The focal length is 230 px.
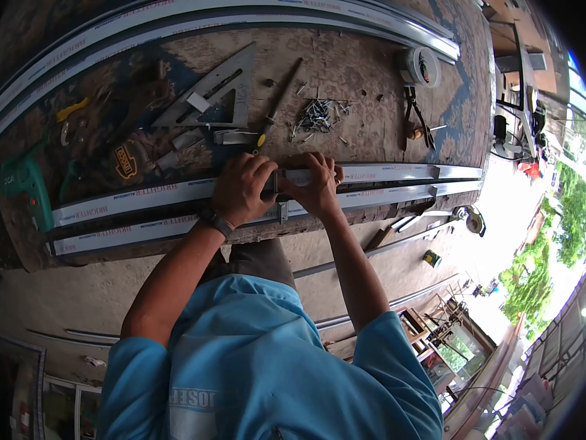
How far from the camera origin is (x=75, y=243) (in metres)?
0.31

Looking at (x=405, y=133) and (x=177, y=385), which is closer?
(x=177, y=385)

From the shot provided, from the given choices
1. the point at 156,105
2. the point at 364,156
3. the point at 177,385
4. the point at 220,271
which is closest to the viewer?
the point at 177,385

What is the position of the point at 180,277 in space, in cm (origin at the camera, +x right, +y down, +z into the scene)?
(-17.2, 8.8, 30.8)

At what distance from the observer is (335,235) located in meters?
0.42

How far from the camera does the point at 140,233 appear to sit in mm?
362

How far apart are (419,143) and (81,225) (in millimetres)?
946

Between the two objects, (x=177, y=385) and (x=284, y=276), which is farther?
(x=284, y=276)

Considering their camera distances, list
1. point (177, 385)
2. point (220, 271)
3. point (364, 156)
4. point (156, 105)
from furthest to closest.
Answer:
point (364, 156) → point (220, 271) → point (156, 105) → point (177, 385)

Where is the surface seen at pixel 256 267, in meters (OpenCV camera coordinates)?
(-0.085, 0.112, 0.526)

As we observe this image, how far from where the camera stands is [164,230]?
1.243 ft

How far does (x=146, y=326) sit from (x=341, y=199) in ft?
1.56

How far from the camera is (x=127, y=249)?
0.38m

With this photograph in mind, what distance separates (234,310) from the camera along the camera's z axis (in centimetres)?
36.3

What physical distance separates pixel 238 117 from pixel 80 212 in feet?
1.22

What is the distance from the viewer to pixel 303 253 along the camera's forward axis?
1.67 meters

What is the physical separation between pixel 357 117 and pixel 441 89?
0.43 m

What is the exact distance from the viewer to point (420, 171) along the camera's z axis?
0.63 m

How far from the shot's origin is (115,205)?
327 mm

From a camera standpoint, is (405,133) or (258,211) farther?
(405,133)

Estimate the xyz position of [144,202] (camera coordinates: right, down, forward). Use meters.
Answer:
(-0.273, -0.034, 0.352)

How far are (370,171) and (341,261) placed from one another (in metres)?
0.27

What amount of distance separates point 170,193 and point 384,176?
51.9 centimetres
